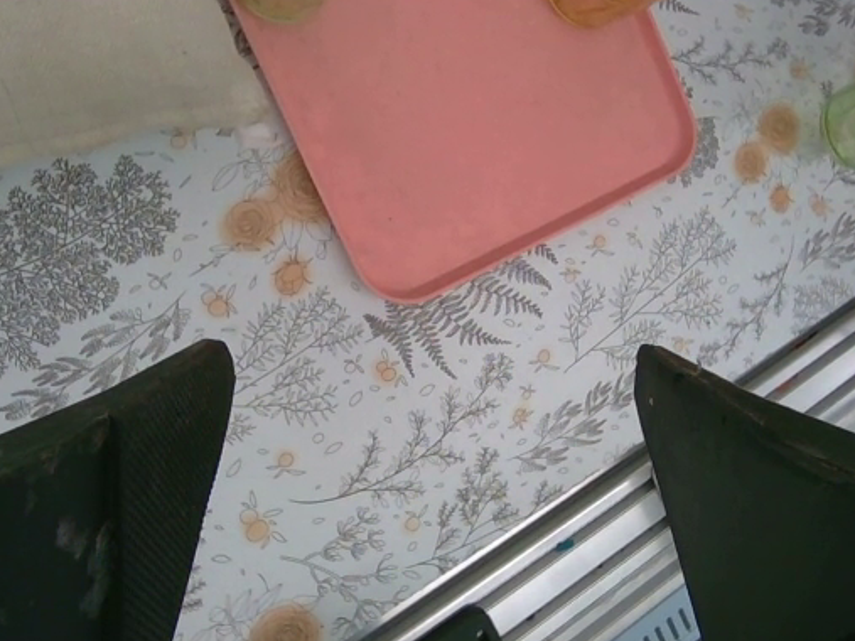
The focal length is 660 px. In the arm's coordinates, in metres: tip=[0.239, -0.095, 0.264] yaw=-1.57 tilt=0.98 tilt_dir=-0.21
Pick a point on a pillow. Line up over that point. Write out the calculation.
Pillow: at (58, 27)
Where the gripper would land: (311, 336)
Gap right in the image ≈ -0.115 m
Gap up in the image ≈ 0.126 m
Image right, in the arm's axes = (cos(yaw), sin(yaw)) = (cos(-1.57), sin(-1.57)) = (0.001, -1.000)
Image up, in the arm's axes = (-sin(yaw), cos(yaw)) = (1.000, 0.001)
Move = gap right × image right + gap up × image up = -0.115 × (0.001, -1.000) + 0.126 × (1.000, 0.001) = (0.126, 0.115) m
New position = tip + move = (0.239, -0.095) + (0.126, 0.115) = (0.365, 0.020) m
Length of the move = √(0.126² + 0.115²) = 0.171 m
Lined up before moving (within 0.02 m)? 0.171 ≥ 0.02, so no
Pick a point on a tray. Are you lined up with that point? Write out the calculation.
Tray: at (467, 123)
Where the gripper would land: (311, 336)
Gap right in the image ≈ 0.098 m
Gap up in the image ≈ 0.137 m
Image right, in the arm's axes = (cos(yaw), sin(yaw)) = (cos(-1.57), sin(-1.57)) = (0.001, -1.000)
Image up, in the arm's axes = (-sin(yaw), cos(yaw)) = (1.000, 0.001)
Move = gap right × image right + gap up × image up = 0.098 × (0.001, -1.000) + 0.137 × (1.000, 0.001) = (0.137, -0.098) m
New position = tip + move = (0.239, -0.095) + (0.137, -0.098) = (0.376, -0.193) m
Length of the move = √(0.137² + (-0.098)²) = 0.168 m
Lined up (within 0.02 m)? 0.168 ≥ 0.02, so no
